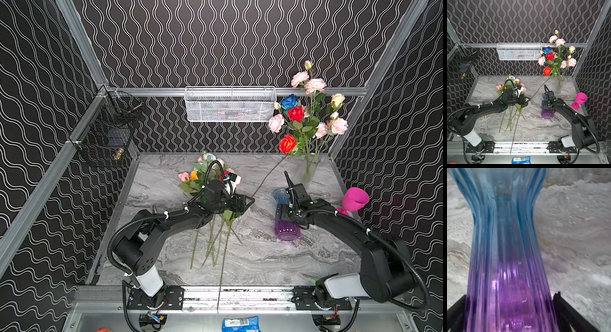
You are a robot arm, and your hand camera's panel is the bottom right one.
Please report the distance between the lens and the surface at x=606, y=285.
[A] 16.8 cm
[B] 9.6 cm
[A] 16.8 cm

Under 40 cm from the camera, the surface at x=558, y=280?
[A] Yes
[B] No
[A] Yes

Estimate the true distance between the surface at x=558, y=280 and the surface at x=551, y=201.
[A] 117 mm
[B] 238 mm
[A] 117 mm

